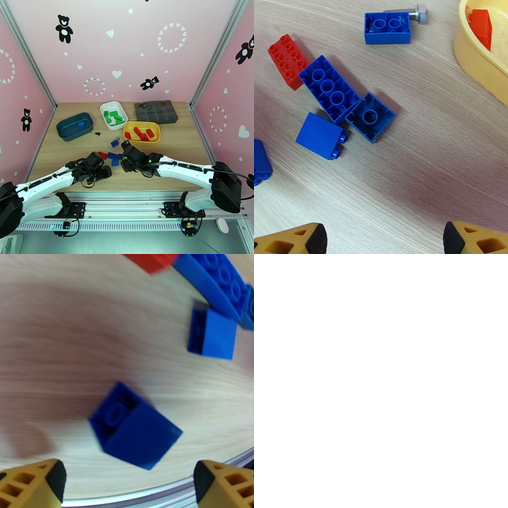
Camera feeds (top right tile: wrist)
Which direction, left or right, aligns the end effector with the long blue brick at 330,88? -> left
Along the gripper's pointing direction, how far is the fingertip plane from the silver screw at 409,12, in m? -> roughly 0.179 m
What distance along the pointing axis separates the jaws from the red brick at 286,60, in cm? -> roughly 14.7 cm
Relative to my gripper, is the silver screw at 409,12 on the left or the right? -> right
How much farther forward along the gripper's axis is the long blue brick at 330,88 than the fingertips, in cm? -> roughly 12.8 cm
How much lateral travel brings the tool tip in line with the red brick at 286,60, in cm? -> 10.5 cm to the left
